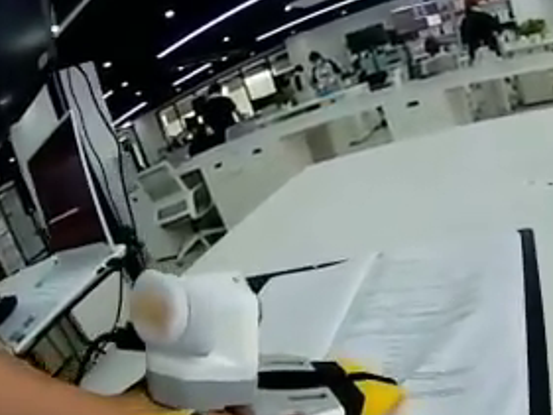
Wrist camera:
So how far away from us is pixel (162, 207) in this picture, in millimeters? roughly 3495 mm
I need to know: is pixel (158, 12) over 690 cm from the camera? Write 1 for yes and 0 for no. 0
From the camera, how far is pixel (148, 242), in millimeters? roughly 3671 mm
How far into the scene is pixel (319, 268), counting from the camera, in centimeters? roughly 58.9 cm
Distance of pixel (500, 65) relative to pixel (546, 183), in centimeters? roughly 244.1 cm
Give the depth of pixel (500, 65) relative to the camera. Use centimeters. roughly 246.7 cm
